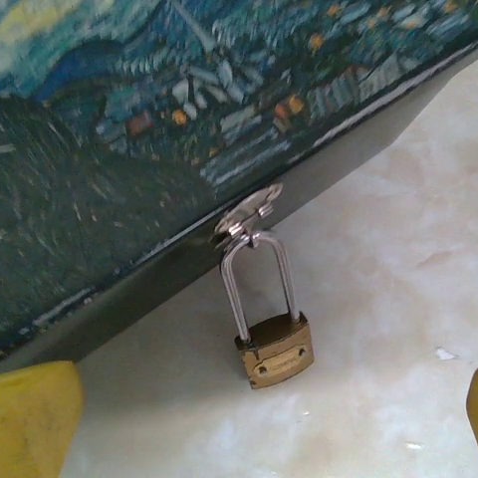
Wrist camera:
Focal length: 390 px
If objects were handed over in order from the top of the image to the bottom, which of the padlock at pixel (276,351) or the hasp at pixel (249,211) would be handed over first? The hasp.
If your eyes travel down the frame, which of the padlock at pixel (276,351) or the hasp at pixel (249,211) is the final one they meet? The padlock.
